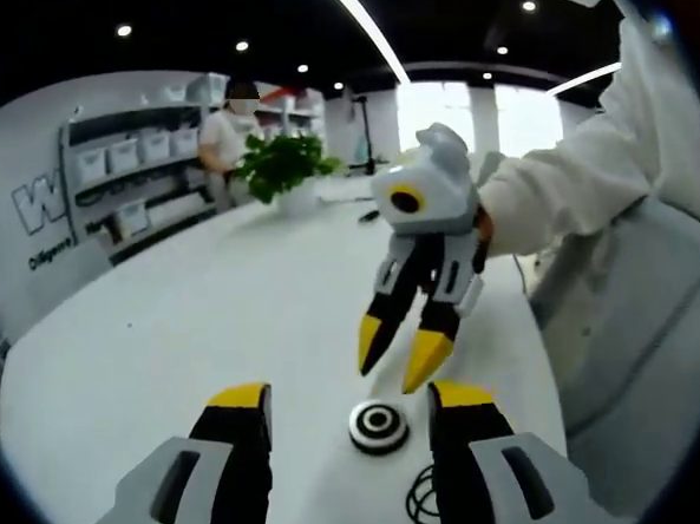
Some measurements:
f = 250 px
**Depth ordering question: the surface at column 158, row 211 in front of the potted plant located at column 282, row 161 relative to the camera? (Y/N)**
N

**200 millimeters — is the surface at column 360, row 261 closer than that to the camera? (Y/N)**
N

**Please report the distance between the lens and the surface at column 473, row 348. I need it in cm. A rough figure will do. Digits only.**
22

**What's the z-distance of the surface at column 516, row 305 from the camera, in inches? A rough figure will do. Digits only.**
11

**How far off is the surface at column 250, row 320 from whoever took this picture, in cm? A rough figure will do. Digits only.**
31

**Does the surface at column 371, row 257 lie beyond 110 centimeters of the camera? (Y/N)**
N

